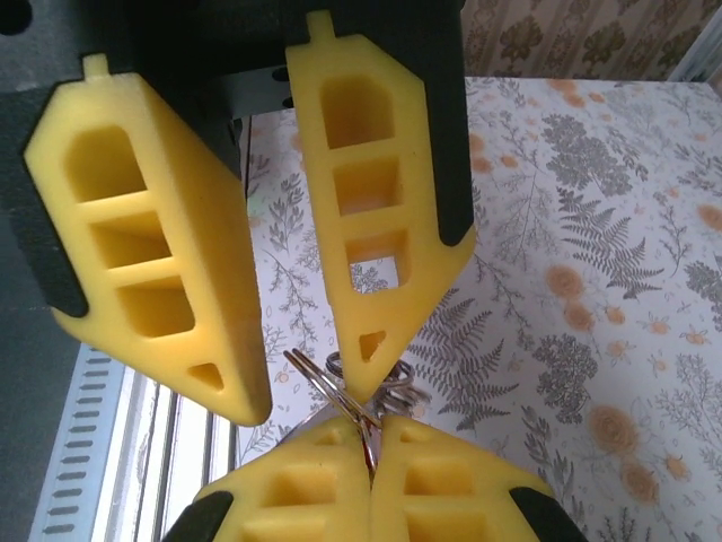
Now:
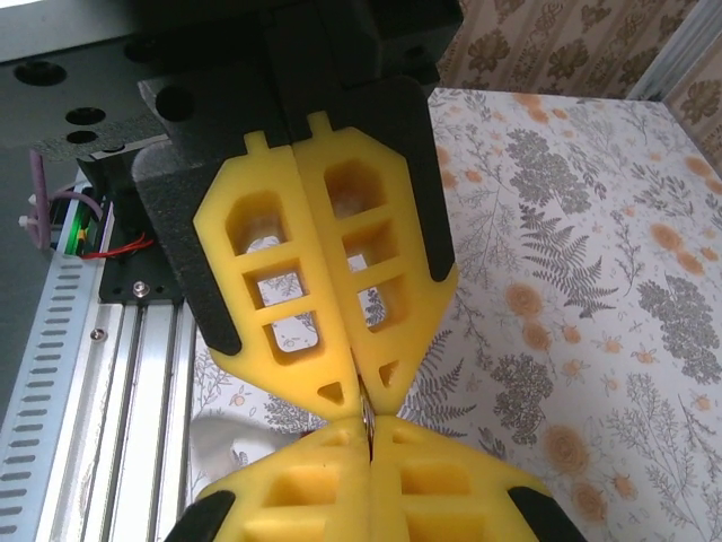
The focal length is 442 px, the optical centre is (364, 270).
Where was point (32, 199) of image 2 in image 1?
hidden
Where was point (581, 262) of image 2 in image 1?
[623, 244]
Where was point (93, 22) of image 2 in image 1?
out of view
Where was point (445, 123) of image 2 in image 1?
[478, 111]
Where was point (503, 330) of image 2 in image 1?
[544, 311]
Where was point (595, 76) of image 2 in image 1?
[633, 59]
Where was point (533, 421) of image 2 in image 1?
[577, 401]
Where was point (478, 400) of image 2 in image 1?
[521, 379]
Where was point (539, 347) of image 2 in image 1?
[582, 327]
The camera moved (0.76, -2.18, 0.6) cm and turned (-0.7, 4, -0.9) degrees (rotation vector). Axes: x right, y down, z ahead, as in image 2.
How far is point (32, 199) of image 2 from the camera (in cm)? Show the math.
Same point in image 1: hidden, so can't triangulate
Depth: about 41.6 cm
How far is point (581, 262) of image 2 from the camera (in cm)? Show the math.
Same point in image 1: (623, 244)
Lens distortion: small
Without the rotation = (623, 244) rotated by (0.7, -4, 0.9) degrees = (584, 243)
Shift in y = 243 - 262 = -19 px
Pixels from centre = 243 - 270 = -27 px
Depth = (focal length * move down - pixels from centre * move ahead) / shift = (442 * (-2.18) - (-27) * 0.6) / (-19) = (-963.56 - (-16.2)) / (-19) = -947.36 / (-19) = 49.9 cm
